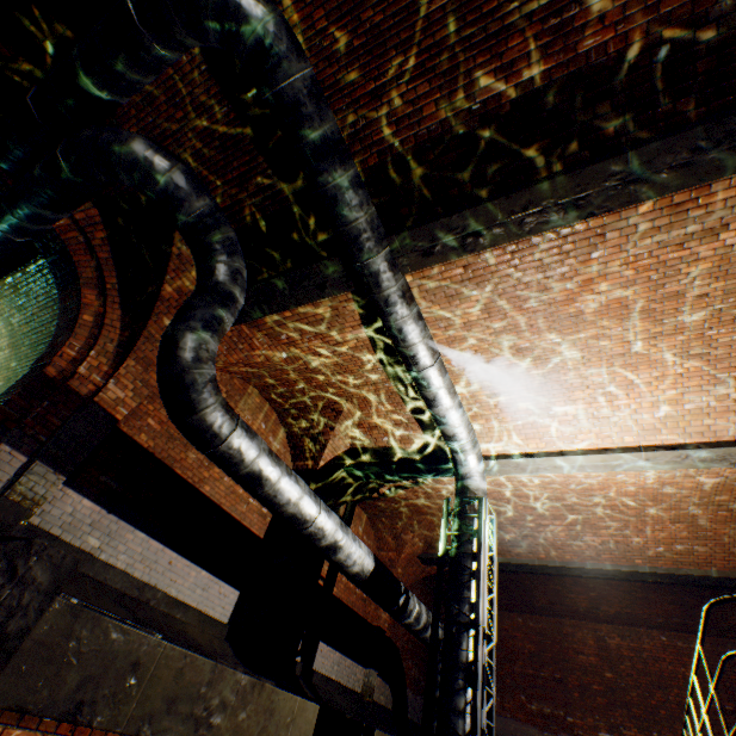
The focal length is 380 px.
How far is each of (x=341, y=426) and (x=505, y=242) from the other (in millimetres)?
5404

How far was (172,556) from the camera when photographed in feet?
20.8

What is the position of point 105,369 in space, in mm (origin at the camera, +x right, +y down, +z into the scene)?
(-3988, 25, 5800)

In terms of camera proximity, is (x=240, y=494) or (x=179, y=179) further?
(x=240, y=494)

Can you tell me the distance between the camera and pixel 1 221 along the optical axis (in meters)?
5.42

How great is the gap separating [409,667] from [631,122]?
15.4 meters

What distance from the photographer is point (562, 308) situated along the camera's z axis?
5490 millimetres

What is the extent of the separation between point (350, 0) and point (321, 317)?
3888 mm

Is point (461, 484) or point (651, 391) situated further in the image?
point (461, 484)

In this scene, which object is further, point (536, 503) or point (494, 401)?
point (536, 503)

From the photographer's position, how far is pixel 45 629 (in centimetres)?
302

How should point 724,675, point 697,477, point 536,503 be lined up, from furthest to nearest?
point 724,675, point 536,503, point 697,477

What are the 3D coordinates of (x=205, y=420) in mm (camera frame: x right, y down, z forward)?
(-1813, 592, 4266)

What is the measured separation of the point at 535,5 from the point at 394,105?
4.90 feet

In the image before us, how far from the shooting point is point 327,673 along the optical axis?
9.17 meters

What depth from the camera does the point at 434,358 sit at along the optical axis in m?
6.02

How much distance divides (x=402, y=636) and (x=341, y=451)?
8.03m

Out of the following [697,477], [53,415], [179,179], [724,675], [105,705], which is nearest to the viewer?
[105,705]

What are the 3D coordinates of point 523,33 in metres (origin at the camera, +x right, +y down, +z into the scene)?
(1.46, -3.15, 3.61)

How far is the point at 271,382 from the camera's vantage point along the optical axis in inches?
327

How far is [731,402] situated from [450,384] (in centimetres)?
417

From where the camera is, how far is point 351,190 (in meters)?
4.41

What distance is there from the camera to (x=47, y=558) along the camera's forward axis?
3.08 m
